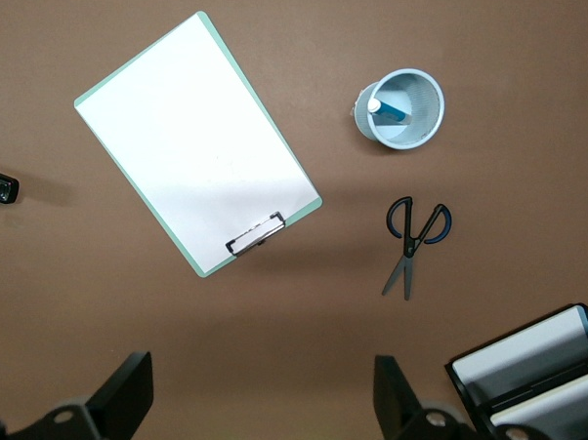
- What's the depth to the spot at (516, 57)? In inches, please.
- 20.5 in
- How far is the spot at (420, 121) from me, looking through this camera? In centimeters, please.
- 48.9 cm
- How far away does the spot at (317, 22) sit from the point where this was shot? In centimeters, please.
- 50.8 cm
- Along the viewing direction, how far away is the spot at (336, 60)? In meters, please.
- 0.518 m
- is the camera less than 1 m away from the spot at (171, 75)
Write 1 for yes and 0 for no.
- 1
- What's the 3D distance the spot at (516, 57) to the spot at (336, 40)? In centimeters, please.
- 24.9 cm
